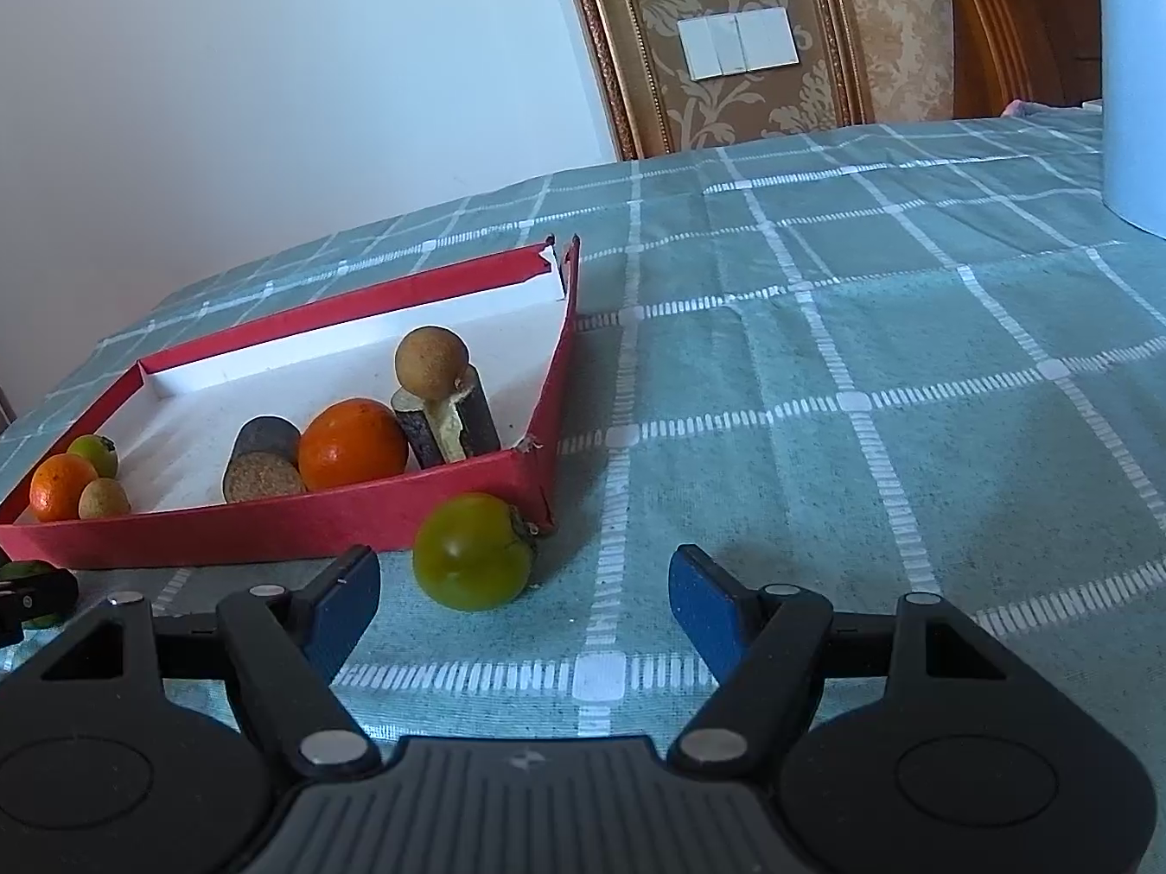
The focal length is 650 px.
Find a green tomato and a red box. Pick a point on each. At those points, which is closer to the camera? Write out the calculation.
Green tomato: at (471, 554), depth ≈ 17.1 cm
Red box: at (524, 296), depth ≈ 35.7 cm
Compare the depths: 17.1 < 35.7
Closer: green tomato
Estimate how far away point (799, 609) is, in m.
0.085
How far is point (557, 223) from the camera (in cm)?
50.5
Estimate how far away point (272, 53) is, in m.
0.796
